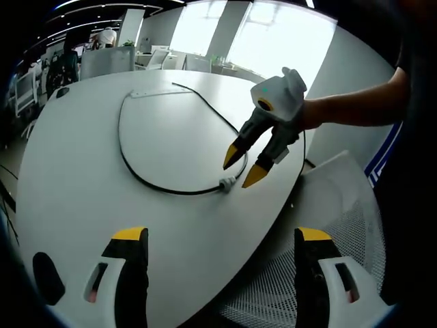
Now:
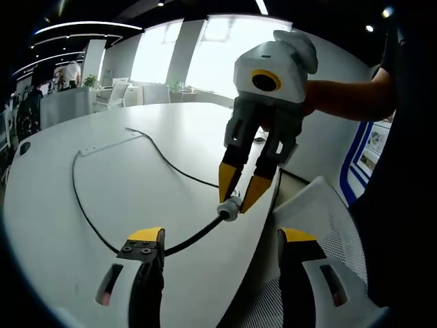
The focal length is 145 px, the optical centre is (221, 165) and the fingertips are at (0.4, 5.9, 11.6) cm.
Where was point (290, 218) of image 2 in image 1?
[317, 182]
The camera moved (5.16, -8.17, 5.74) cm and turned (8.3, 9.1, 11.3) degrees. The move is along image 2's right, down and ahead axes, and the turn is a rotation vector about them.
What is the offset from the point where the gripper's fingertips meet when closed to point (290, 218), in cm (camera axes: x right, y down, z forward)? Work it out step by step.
In image 1: (317, 182)
Lens distortion: too large to triangulate
Estimated depth: about 30.6 cm
Right of the camera: about 16.9 cm
Down from the camera: about 12.8 cm
From the fingertips = (right, down, depth) - fingertips = (16.9, 12.8, 30.6) - (0.4, 5.9, 11.6) = (16.5, 6.9, 19.0) cm
Between the fingers? no
